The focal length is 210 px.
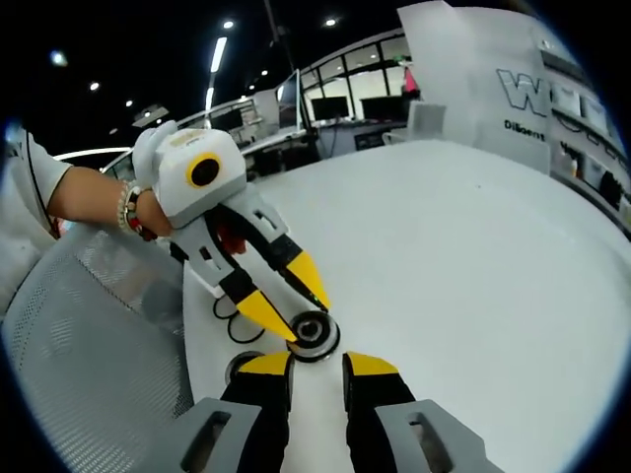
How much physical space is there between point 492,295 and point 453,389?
0.361 ft

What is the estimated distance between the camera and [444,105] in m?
1.16

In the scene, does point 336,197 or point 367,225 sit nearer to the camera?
point 367,225

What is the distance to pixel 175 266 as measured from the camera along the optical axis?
298 millimetres

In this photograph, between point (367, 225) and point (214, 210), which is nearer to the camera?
point (214, 210)

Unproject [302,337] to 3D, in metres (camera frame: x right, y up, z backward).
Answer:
(-0.012, -0.065, -0.146)

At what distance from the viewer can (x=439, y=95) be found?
1429 millimetres

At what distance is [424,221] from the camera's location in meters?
0.28

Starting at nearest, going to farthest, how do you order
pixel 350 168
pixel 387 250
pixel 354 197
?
1. pixel 387 250
2. pixel 354 197
3. pixel 350 168

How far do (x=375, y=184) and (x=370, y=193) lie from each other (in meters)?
0.05

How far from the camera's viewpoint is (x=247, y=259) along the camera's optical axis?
0.28m

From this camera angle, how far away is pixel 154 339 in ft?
0.58

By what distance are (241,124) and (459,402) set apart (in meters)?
3.96

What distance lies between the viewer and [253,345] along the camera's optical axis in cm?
16.9

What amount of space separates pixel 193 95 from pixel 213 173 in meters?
5.13

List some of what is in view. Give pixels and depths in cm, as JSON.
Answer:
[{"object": "wheel", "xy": [314, 334], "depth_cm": 14.7}]

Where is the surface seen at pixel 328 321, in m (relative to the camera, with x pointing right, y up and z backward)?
(0.008, -0.055, -0.155)

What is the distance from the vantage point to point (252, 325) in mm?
187
